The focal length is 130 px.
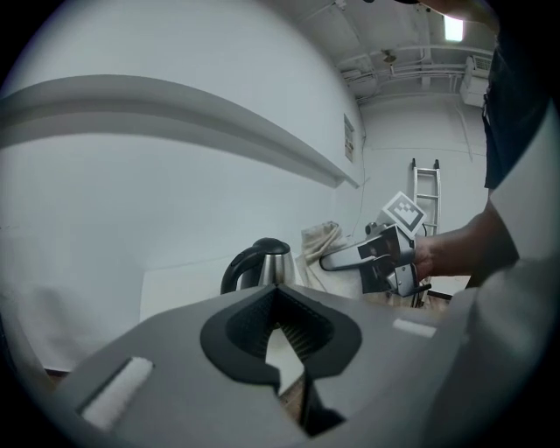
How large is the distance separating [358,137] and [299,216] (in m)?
1.60

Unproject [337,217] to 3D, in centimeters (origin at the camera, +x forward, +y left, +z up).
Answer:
(155.1, -71.5, 6.0)

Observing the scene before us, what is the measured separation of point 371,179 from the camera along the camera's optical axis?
1656mm

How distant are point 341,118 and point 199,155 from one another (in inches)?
55.51

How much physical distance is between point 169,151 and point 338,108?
149.1 cm

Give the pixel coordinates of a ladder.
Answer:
(423,189)

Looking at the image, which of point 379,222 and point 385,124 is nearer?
point 379,222

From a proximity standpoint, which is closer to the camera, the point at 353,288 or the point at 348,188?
the point at 353,288

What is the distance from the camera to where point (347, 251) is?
0.572 feet

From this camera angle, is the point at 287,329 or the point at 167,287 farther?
the point at 167,287

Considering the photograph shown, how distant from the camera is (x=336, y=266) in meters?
0.17

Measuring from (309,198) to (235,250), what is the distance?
0.73 meters

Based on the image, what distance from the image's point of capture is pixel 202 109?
414 millimetres

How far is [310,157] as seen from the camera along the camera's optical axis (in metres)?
0.96

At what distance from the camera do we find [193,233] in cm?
53.3

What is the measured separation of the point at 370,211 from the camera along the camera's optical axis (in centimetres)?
168.5

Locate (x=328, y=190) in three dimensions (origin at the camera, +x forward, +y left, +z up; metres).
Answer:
(1.333, -0.522, 0.340)

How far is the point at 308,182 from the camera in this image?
1059 mm
